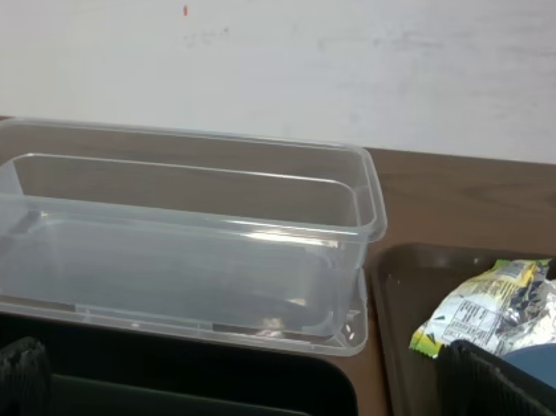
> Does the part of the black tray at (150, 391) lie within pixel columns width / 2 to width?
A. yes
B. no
B.
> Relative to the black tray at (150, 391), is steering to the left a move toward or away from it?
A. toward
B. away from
A.
